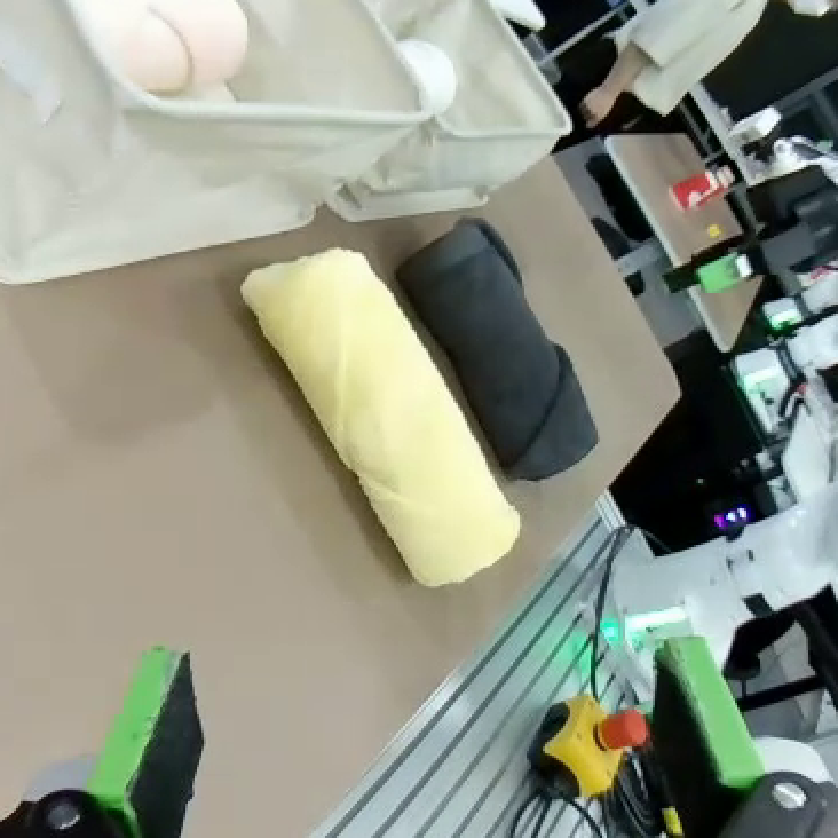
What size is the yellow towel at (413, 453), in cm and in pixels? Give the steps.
True size ≈ 21.1 cm
Edge pixels: (296, 262), (483, 566)
Size in the image = √((483 - 296)² + (566 - 262)²) = 357 px
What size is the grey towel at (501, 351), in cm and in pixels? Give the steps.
True size ≈ 20.2 cm
Edge pixels: (440, 241), (565, 467)
Size in the image = √((565 - 440)² + (467 - 241)²) = 258 px
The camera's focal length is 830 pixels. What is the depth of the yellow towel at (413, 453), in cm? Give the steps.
Depth = focal length × true size / size in the image = 830 × 21.1 / 357 = 49.1 cm
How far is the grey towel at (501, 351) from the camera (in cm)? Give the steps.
Depth = focal length × true size / size in the image = 830 × 20.2 / 258 = 65.0 cm
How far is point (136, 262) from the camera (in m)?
0.457
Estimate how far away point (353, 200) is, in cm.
63.9
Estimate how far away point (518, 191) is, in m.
0.960
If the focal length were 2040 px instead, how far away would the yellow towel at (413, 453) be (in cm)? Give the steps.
Depth = focal length × true size / size in the image = 2040 × 21.1 / 357 = 120.6 cm
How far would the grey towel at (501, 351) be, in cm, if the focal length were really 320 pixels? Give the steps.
Depth = focal length × true size / size in the image = 320 × 20.2 / 258 = 25.1 cm
